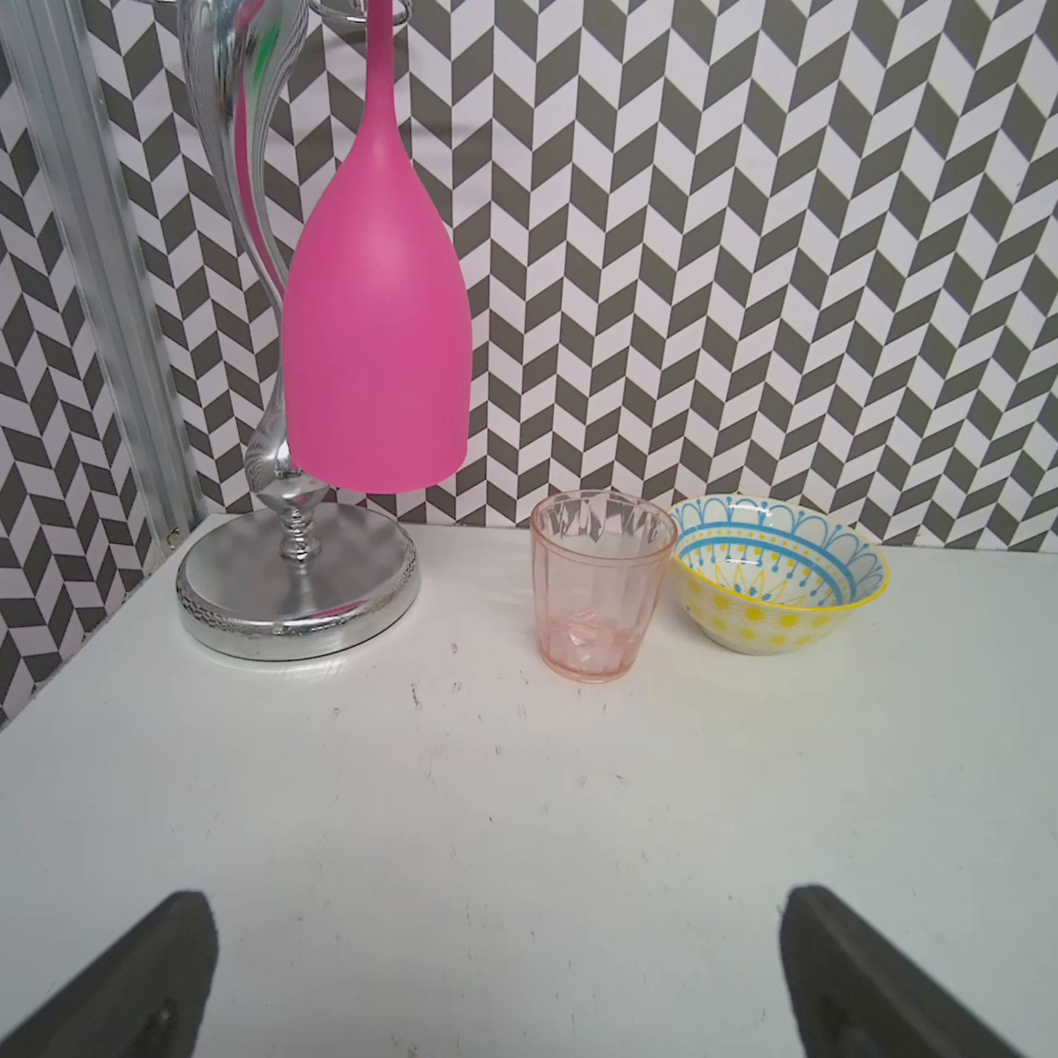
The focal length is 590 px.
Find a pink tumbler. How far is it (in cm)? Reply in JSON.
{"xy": [374, 302], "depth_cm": 22.2}
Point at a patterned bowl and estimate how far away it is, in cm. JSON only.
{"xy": [779, 570], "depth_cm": 39.5}
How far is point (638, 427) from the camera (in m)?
0.446
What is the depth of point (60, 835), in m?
0.250
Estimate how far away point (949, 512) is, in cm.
45.7
